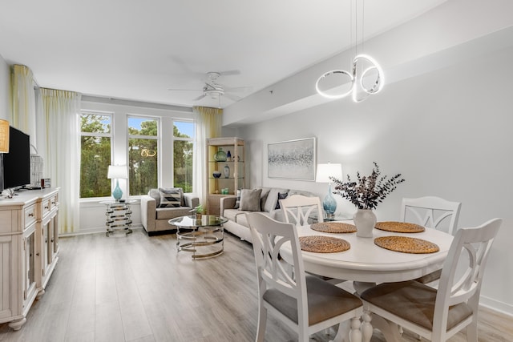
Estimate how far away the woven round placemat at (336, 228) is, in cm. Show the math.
Edges: (310, 227), (355, 227)
Real size ≈ 34.8 cm
Size in pixels = 355 - 310 = 45 px
Focal length ≈ 280 px
Depth = focal length · real size / size in pixels = 280 · 34.8 / 45 = 216.5 cm
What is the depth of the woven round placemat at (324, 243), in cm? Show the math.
Edges: (299, 244), (350, 244)
Real size ≈ 30.5 cm
Size in pixels = 350 - 299 = 51 px
Depth = focal length · real size / size in pixels = 280 · 30.5 / 51 = 167.5 cm
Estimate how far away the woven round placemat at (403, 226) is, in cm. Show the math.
Edges: (375, 224), (424, 229)
Real size ≈ 38.3 cm
Size in pixels = √((424 - 375)² + (229 - 224)²) = 49 px
Depth = focal length · real size / size in pixels = 280 · 38.3 / 49 = 218.9 cm
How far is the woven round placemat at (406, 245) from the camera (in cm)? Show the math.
Edges: (373, 240), (439, 249)
Real size ≈ 40.2 cm
Size in pixels = √((439 - 373)² + (249 - 240)²) = 67 px
Depth = focal length · real size / size in pixels = 280 · 40.2 / 67 = 168.0 cm
